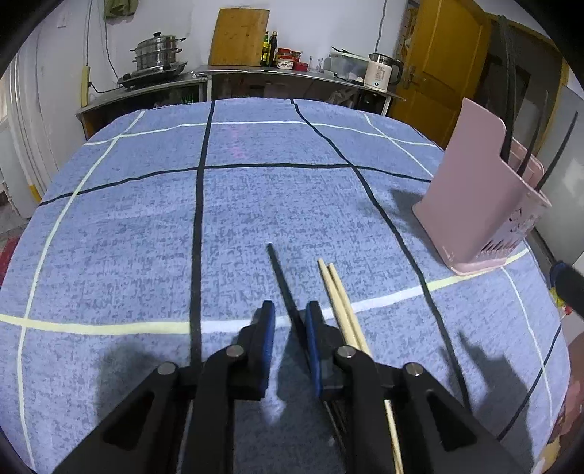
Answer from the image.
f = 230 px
What depth would a depth sensor at the camera report for the blue checked cloth at (146, 219)?
A: 0.38 m
B: 0.10 m
C: 0.15 m
D: 0.24 m
Answer: C
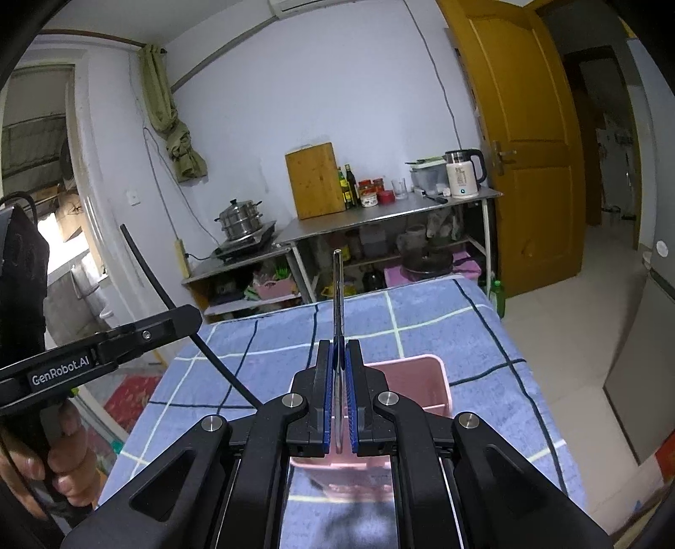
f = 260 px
What depth would a depth sensor at the camera report for the spot at (279, 203)?
A: 3.48 m
B: 1.64 m
Answer: B
